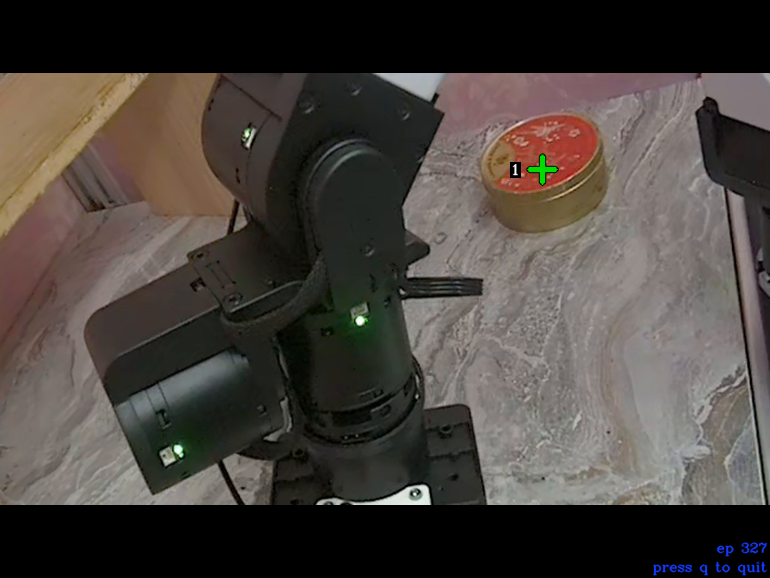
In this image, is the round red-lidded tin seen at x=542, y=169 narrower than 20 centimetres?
yes

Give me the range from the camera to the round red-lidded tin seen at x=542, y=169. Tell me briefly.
I'd estimate 65 centimetres.

